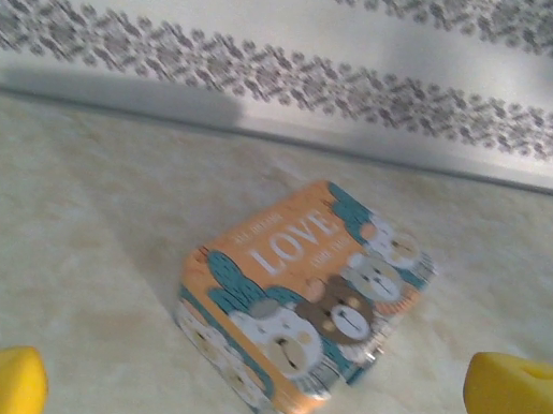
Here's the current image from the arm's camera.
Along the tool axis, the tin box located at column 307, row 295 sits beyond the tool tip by 17 centimetres.
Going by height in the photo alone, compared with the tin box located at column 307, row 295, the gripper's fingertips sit lower.
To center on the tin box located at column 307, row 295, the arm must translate right.
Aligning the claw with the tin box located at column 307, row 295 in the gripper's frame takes 4 centimetres right and 10 centimetres down.
